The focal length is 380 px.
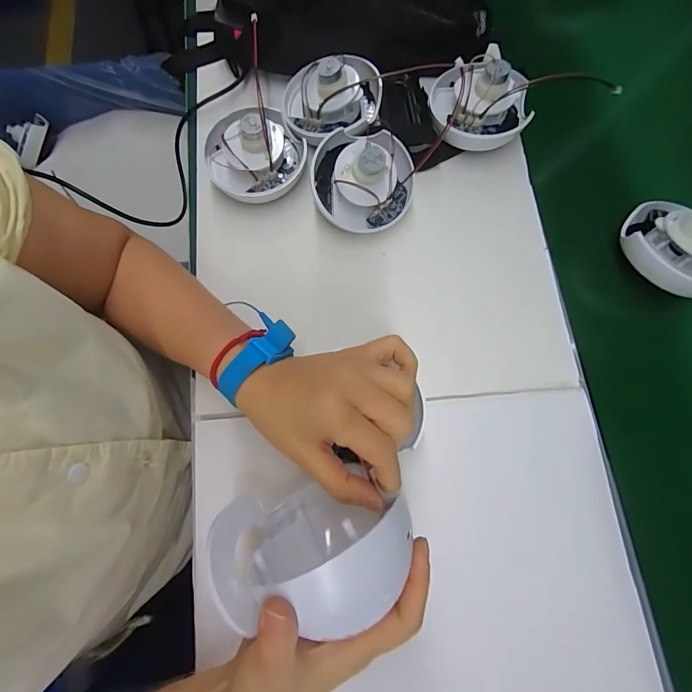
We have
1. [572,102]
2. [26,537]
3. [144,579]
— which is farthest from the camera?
[572,102]

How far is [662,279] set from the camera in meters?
0.385

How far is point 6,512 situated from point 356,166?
0.356 metres

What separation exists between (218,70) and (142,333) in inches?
13.64

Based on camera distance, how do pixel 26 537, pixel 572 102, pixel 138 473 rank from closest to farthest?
1. pixel 26 537
2. pixel 138 473
3. pixel 572 102

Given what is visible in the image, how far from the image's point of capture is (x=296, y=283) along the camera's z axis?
0.410 metres

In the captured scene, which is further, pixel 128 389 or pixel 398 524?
pixel 128 389

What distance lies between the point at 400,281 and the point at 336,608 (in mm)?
304

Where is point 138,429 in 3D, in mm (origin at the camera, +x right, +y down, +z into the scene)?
(-151, 59, 267)

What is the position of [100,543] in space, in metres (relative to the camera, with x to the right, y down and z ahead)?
(-0.148, 0.117, 0.225)

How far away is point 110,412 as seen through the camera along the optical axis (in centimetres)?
24.7

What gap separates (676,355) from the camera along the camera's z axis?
507 millimetres

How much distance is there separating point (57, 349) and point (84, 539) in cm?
11.2

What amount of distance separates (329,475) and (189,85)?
1.599ft

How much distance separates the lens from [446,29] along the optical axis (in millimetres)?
430

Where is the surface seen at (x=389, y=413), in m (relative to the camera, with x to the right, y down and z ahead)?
(0.025, 0.039, 0.234)

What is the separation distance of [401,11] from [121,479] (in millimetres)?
543

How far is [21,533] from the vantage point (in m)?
0.193

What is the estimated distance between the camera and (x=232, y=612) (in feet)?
0.809

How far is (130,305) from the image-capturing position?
12.35 inches

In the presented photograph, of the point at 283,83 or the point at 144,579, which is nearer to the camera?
the point at 144,579

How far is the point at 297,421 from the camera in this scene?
238mm

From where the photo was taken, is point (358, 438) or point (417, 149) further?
point (417, 149)
